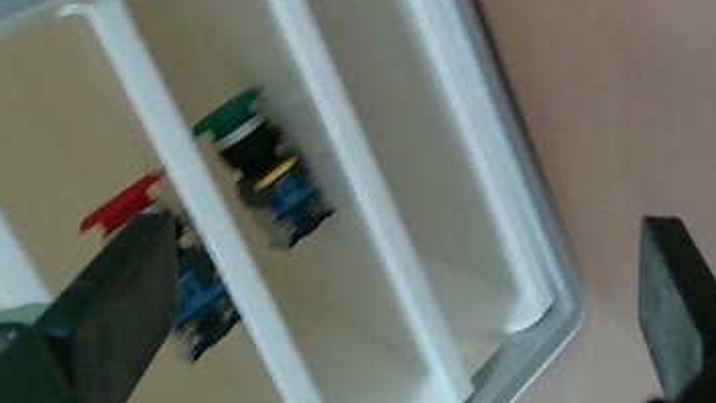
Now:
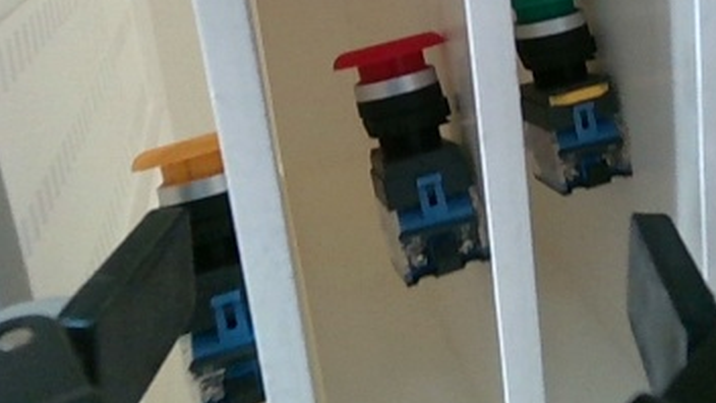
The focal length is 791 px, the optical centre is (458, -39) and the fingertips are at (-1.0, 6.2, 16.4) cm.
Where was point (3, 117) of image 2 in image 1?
out of view
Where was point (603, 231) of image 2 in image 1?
[333, 260]
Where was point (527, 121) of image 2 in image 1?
[247, 207]
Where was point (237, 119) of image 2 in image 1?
[21, 294]
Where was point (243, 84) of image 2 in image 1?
[16, 268]
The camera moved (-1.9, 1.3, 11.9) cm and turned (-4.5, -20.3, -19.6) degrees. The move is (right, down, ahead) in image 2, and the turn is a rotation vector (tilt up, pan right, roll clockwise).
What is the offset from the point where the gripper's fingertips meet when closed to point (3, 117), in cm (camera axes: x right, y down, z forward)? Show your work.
Same point in image 1: out of view, so can't triangulate
Depth by eye ≈ 21.9 cm
Right of the camera = (x − centre x) × depth / focal length = (3 − 458) × 21.9 / 791 = -12.6 cm
Down from the camera = (y − centre y) × depth / focal length = (117 − (-39)) × 21.9 / 791 = 4.3 cm
Offset = (right, down, depth) − fingertips = (-12.6, 4.3, 21.9) − (-1.0, 6.2, 16.4) = (-11.6, -1.9, 5.5) cm
Would the fingertips close on that exact spot? no
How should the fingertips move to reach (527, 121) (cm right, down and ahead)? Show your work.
Same point in image 1: (247, 207)
Lens distortion: small
Corrected for the turn = (247, 207) rotated by (4.5, 20.3, 19.6) degrees = (473, 99)
Shift in x = 473 − 527 = -54 px
Pixels from centre = 473 − 458 = 15 px
Depth = (focal length × move right − pixels from centre × move ahead) / shift = (791 × (-1.9) − 15 × 11.9) / (-54) = (-1502.9 − 178.5) / (-54) = -1681.4 / (-54) = 31.1 cm
Right of the camera = (x − centre x) × depth / focal length = (527 − 458) × 31.1 / 791 = 2.7 cm
Down from the camera = (y − centre y) × depth / focal length = (121 − (-39)) × 31.1 / 791 = 6.3 cm
Offset = (right, down, depth) − fingertips = (2.7, 6.3, 31.1) − (-1.0, 6.2, 16.4) = (3.7, 0.1, 14.7) cm
Would the fingertips close on that exact spot? no
